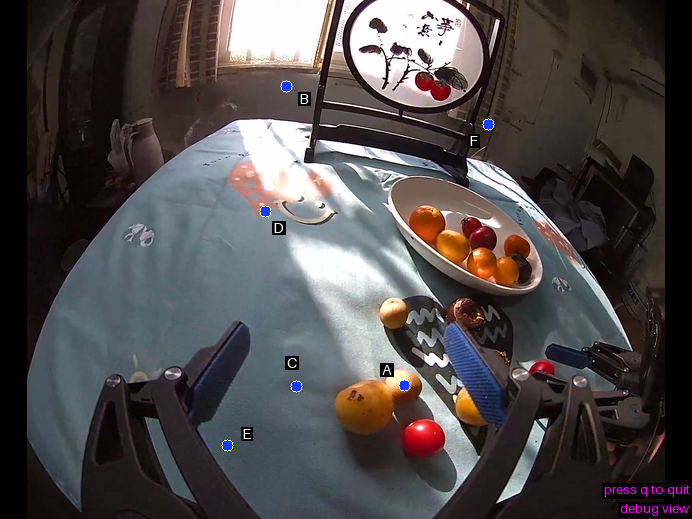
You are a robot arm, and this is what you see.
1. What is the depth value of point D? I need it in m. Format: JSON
{"result_m": 0.286}
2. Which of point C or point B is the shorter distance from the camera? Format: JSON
{"result": "point C"}
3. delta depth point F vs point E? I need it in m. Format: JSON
{"result_m": 0.743}
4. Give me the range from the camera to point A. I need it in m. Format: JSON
{"result_m": 0.148}
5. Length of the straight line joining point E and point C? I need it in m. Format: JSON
{"result_m": 0.069}
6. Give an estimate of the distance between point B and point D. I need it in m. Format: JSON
{"result_m": 0.905}
